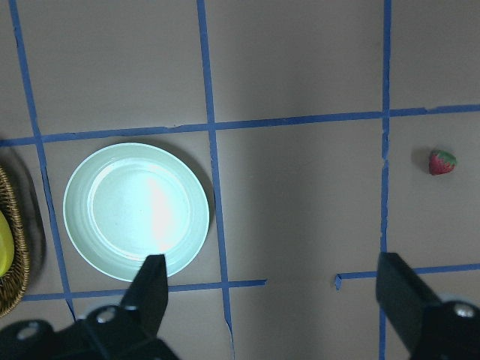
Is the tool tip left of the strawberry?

yep

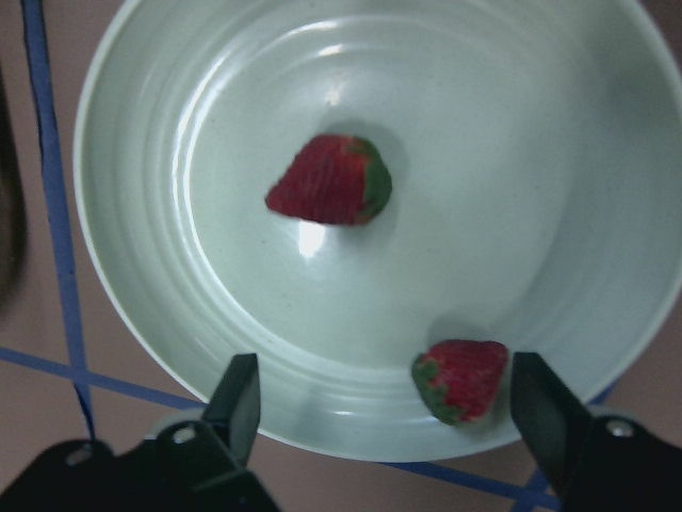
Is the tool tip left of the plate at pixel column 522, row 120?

yep

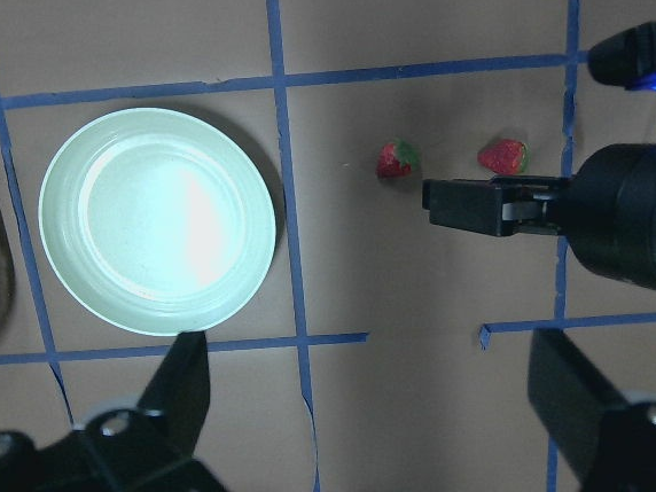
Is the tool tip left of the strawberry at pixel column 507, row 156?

yep

